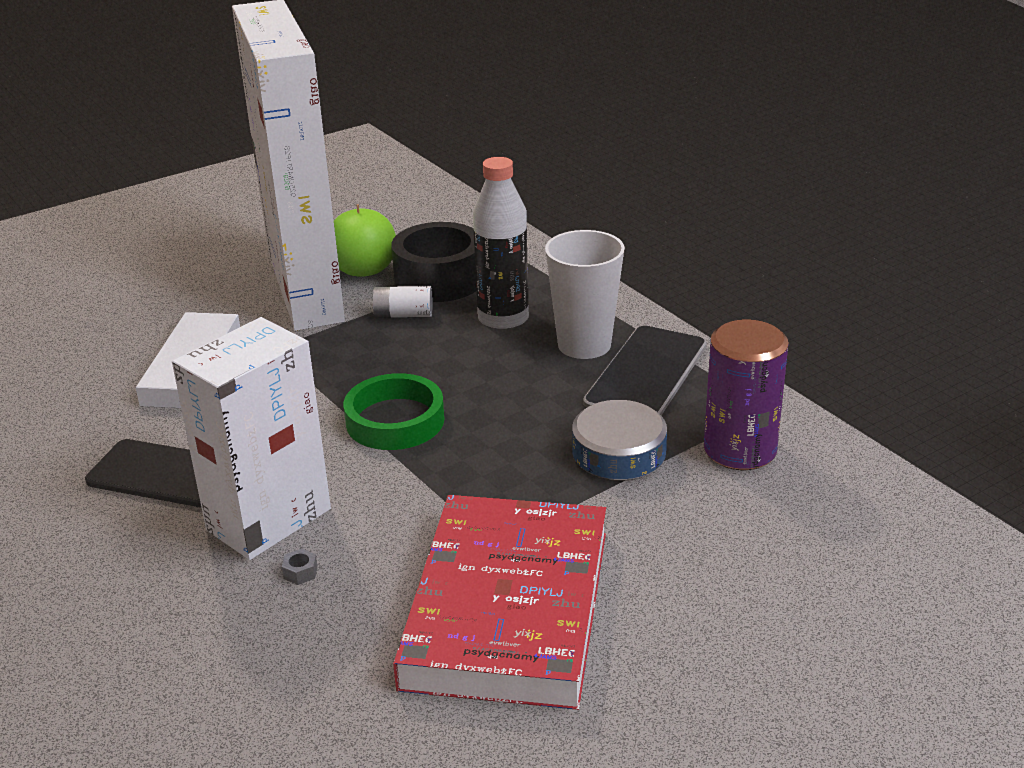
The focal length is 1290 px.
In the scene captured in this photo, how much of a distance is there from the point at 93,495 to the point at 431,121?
2.631 meters

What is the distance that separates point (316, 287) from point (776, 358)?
51.3cm

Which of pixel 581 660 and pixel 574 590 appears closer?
pixel 581 660

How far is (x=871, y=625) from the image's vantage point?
0.984 metres

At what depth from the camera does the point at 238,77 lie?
3.984 metres

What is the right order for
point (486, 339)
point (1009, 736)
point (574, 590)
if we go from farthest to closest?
point (486, 339) > point (574, 590) > point (1009, 736)

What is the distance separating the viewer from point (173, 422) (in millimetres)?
1239

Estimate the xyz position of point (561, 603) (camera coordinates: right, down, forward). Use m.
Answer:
(0.037, 0.166, 0.971)

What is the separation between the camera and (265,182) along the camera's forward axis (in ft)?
4.511

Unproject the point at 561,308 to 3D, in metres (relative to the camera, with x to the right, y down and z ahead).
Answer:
(0.049, -0.075, 1.286)

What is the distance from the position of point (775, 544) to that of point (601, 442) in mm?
175

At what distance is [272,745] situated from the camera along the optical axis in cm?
90.2

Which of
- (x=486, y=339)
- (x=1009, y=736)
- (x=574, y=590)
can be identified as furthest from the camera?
(x=486, y=339)

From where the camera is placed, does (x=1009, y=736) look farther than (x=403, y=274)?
No

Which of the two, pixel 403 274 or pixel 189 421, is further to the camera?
pixel 403 274

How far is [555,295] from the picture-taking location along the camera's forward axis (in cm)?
128.4

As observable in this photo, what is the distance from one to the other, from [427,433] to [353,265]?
12.45 inches

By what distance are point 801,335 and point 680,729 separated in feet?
5.926

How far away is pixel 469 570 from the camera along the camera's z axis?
1.005 m

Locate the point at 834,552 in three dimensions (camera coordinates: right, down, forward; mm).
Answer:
(264, 138, 1055)

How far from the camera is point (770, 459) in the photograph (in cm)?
115.0

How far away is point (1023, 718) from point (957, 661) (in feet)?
0.208

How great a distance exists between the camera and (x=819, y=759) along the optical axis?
2.880ft
